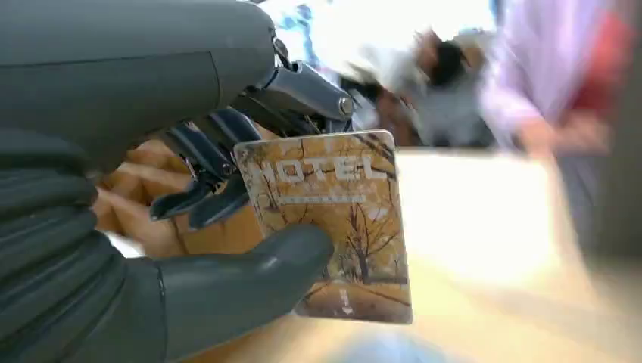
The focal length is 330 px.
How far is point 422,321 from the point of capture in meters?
0.185
